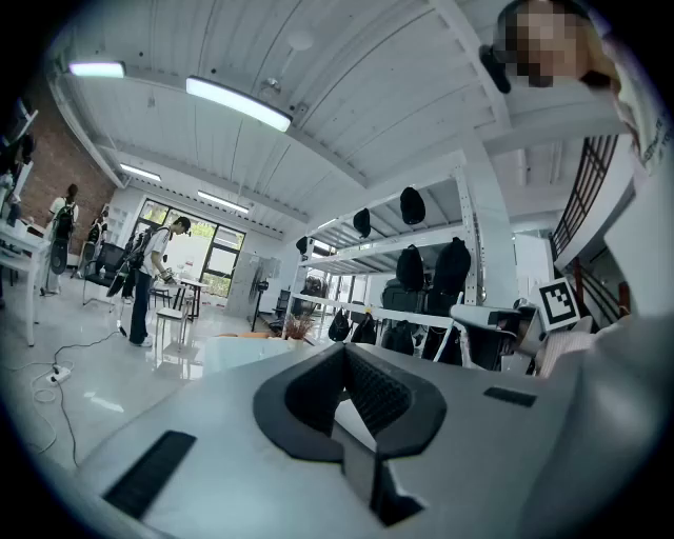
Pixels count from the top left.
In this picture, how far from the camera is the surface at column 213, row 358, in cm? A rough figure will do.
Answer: ~58 centimetres
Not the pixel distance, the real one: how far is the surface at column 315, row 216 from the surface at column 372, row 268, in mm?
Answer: ~2413 millimetres
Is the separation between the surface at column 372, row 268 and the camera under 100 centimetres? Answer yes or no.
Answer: no
